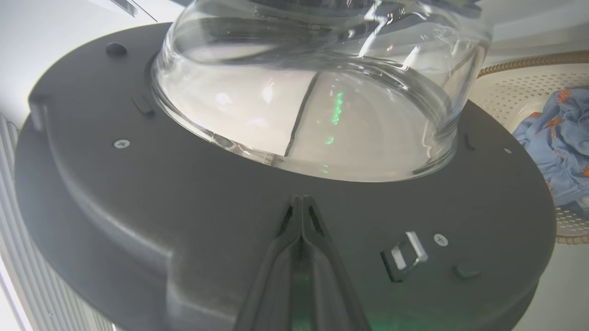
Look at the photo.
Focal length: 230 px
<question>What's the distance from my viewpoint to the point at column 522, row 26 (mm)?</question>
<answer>~258 mm.</answer>
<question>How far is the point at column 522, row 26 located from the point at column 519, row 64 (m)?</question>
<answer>~0.123 m.</answer>
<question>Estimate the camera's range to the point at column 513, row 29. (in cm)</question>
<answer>~26.9 cm.</answer>
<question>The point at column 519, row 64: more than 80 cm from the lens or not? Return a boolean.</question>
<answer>False</answer>
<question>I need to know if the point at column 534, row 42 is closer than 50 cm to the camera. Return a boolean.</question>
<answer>True</answer>
